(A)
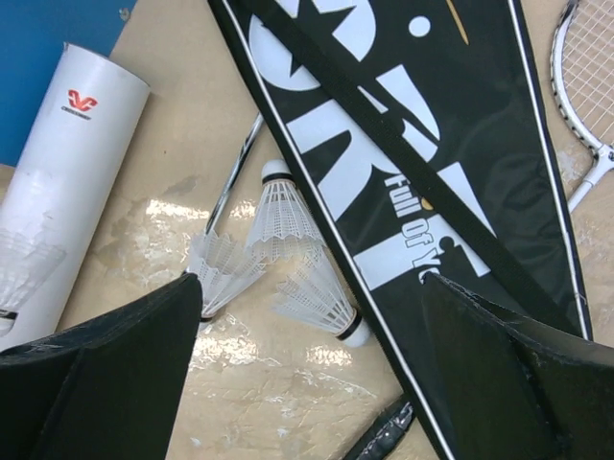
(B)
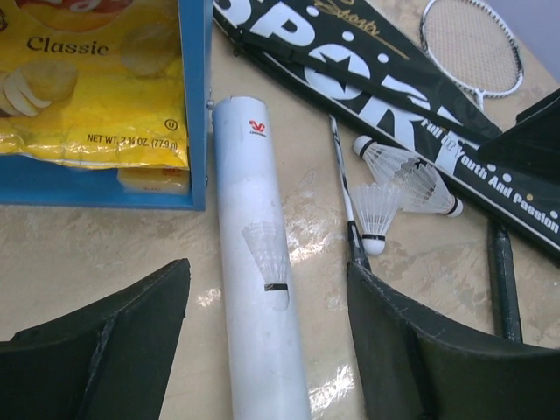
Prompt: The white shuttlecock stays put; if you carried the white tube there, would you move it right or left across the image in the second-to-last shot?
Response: Right.

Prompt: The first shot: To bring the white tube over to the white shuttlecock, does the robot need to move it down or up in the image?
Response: Down.

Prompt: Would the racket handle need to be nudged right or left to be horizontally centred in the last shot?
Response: Left.

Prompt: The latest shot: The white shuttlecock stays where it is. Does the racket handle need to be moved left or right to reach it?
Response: Left.

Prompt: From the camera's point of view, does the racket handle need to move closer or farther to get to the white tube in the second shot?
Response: Closer.

